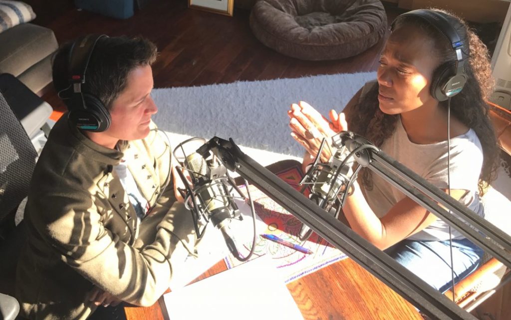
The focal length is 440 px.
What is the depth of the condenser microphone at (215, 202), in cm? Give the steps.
Edges: (214, 157), (232, 252)
Physical span parallel to the image plane ≈ 18.5 cm
Span in pixels = sqrt((232 - 214)^2 + (252 - 157)^2) = 97 px
Distance = focal length * physical span / span in pixels = 440 * 18.5 / 97 = 83.9 cm
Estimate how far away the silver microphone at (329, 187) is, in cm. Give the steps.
Edges: (341, 135), (303, 240)
Physical span parallel to the image plane ≈ 21.8 cm
Span in pixels = sqrt((341 - 303)^2 + (240 - 135)^2) = 112 px
Distance = focal length * physical span / span in pixels = 440 * 21.8 / 112 = 85.6 cm
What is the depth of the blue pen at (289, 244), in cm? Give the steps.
Edges: (262, 234), (312, 253)
Physical span parallel to the image plane ≈ 15.6 cm
Span in pixels = sqrt((312 - 262)^2 + (253 - 234)^2) = 53 px
Distance = focal length * physical span / span in pixels = 440 * 15.6 / 53 = 129.5 cm
